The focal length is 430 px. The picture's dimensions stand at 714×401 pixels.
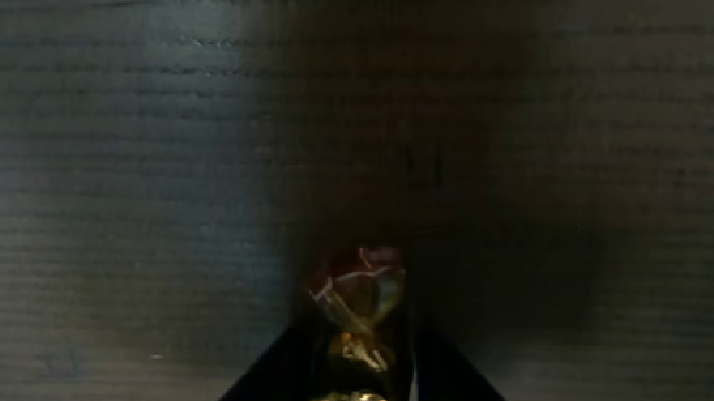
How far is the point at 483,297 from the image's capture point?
8.9cm

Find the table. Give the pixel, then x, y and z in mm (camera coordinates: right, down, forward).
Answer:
[111,112], at (-44, -16, 78)

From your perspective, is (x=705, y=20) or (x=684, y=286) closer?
(x=705, y=20)

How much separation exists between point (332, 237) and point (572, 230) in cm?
4.7

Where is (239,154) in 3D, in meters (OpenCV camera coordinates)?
(-0.022, -0.008, 0.079)

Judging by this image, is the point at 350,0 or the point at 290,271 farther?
the point at 290,271

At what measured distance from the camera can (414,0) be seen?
6.7 cm

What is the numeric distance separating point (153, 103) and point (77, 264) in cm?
4.1

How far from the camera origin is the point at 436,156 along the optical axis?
7.7 cm

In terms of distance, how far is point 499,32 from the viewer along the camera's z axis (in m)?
0.068

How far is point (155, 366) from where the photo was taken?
0.103 metres

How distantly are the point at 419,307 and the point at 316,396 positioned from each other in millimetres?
33

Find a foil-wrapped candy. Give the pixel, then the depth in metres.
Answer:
(359, 302), 0.079 metres

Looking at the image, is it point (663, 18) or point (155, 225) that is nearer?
point (663, 18)

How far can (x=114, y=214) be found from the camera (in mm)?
86

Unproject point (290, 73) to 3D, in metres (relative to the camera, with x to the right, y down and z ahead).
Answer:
(-0.011, -0.022, 0.073)

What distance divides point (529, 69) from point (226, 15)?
5.1 cm

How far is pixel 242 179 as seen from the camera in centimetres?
8.1

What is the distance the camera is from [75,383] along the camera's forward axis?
0.107 meters
